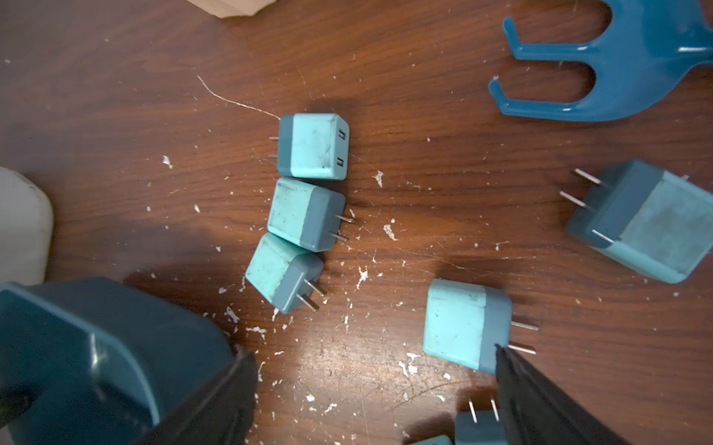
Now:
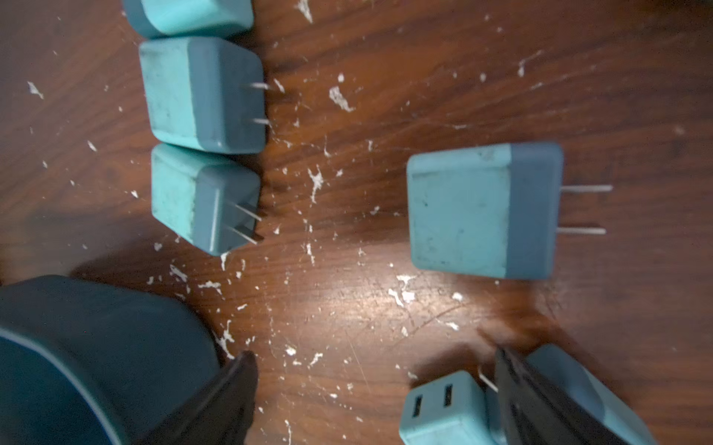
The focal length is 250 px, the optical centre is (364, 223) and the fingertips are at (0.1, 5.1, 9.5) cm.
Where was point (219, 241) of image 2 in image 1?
[290, 305]
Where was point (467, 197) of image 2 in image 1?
[460, 317]
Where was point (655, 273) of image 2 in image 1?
[567, 385]
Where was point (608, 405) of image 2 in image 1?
out of view
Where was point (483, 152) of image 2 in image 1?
[472, 295]
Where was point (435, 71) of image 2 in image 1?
[450, 234]
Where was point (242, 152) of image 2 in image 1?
[322, 250]
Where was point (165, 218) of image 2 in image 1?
[255, 281]
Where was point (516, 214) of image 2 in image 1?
[486, 333]
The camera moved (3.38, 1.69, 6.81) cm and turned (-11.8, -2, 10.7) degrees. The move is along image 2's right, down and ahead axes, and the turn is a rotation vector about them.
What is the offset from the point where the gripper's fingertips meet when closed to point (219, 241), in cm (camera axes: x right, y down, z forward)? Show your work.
Match in image 1: (290, 305)
Lens distortion: small
Without the rotation = (290, 305) rotated by (11.8, 2, -10.7) degrees = (314, 261)
Shift in x = 314 − 219 = 95 px
Pixels from centre = 314 − 364 = -50 px
Depth = (focal length × move right − pixels from centre × move ahead) ÷ shift = (250 × 3.38 − (-50) × 6.81) ÷ 95 = (845 − (-340.5)) ÷ 95 = 1185.5 ÷ 95 = 12.5 cm
Right of the camera = (x − centre x) × depth ÷ focal length = (219 − 364) × 12.5 ÷ 250 = -7.2 cm
Down from the camera = (y − centre y) × depth ÷ focal length = (241 − 223) × 12.5 ÷ 250 = 0.9 cm
Offset = (right, down, depth) − fingertips = (-7.2, 0.9, 12.5) − (0.1, 5.1, 9.5) = (-7.3, -4.2, 3.0) cm
Between the fingers? no
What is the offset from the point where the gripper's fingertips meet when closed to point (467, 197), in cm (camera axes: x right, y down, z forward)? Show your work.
Match in image 1: (460, 317)
Lens distortion: small, but non-square pixels can throw off triangulation
Estimated depth ≈ 8.2 cm
Right of the camera = (x − centre x) × depth ÷ focal length = (467 − 364) × 8.2 ÷ 250 = 3.4 cm
Down from the camera = (y − centre y) × depth ÷ focal length = (197 − 223) × 8.2 ÷ 250 = -0.9 cm
Offset = (right, down, depth) − fingertips = (3.4, -0.9, 8.2) − (0.1, 5.1, 9.5) = (3.3, -6.0, -1.3) cm
Between the fingers? no
